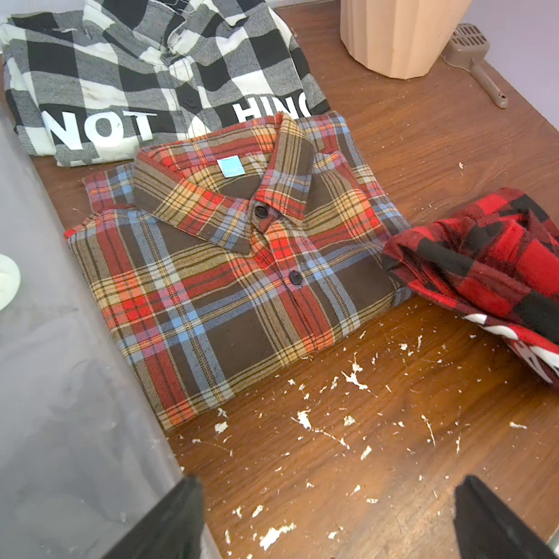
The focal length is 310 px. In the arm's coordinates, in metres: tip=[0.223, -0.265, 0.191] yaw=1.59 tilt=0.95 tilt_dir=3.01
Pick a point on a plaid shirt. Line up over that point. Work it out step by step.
Plaid shirt: pixel (235, 274)
Spot straight below the gripper: (281, 470)
Offset right in the picture ≈ -0.051 m
Offset up in the picture ≈ 0.142 m
Picture right, in the arm's axes = (cos(yaw), sin(yaw)) = (cos(1.59), sin(1.59)) = (-0.019, 1.000)
Picture up, in the arm's axes = (-sin(yaw), cos(yaw)) = (-1.000, -0.019)
Move = offset right × picture right + offset up × picture up = -0.051 × (-0.019, 1.000) + 0.142 × (-1.000, -0.019) = (-0.141, -0.054) m
Target = tip + move = (0.223, -0.265) + (-0.141, -0.054) = (0.082, -0.319) m
Length of the move = √((-0.141)² + (-0.054)²) = 0.151 m
Already lined up (within 0.02 m)? 0.151 ≥ 0.02, so no
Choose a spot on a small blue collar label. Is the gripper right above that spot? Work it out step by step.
Small blue collar label: pixel (231, 167)
Spot straight below the gripper: (281, 470)
Offset right in the picture ≈ -0.065 m
Offset up in the picture ≈ 0.239 m
Picture right, in the arm's axes = (cos(yaw), sin(yaw)) = (cos(1.59), sin(1.59)) = (-0.019, 1.000)
Picture up, in the arm's axes = (-sin(yaw), cos(yaw)) = (-1.000, -0.019)
Move = offset right × picture right + offset up × picture up = -0.065 × (-0.019, 1.000) + 0.239 × (-1.000, -0.019) = (-0.238, -0.070) m
Target = tip + move = (0.223, -0.265) + (-0.238, -0.070) = (-0.015, -0.335) m
Length of the move = √((-0.238)² + (-0.070)²) = 0.248 m
Lined up (within 0.02 m)? 0.248 ≥ 0.02, so no
